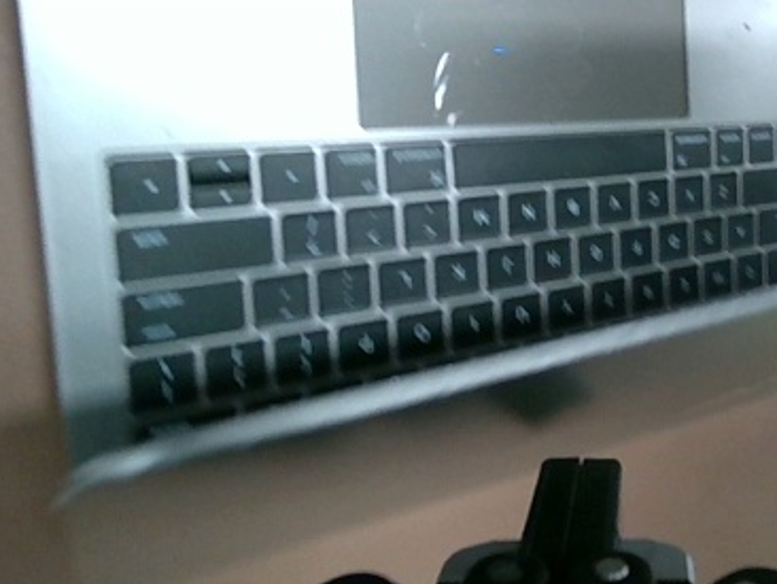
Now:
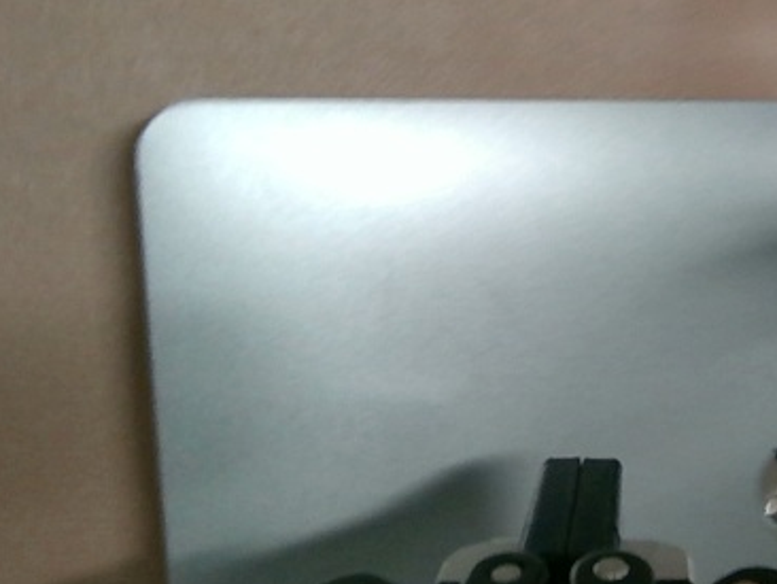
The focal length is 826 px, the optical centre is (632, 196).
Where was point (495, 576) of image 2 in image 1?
on the gripper
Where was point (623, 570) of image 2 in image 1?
on the gripper
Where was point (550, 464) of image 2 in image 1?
on the gripper
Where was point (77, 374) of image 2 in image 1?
out of view
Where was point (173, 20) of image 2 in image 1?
out of view
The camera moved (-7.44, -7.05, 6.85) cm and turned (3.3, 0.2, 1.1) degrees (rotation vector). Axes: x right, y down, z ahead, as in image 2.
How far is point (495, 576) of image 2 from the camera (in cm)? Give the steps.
In image 1: it moves with the camera, so can't triangulate
Depth by eye ≈ 11.6 cm
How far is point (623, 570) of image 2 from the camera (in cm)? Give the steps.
In image 1: it moves with the camera, so can't triangulate
Depth by eye ≈ 11.7 cm
